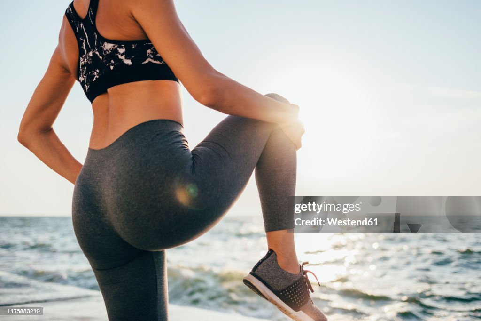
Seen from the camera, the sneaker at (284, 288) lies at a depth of 1.4 metres.
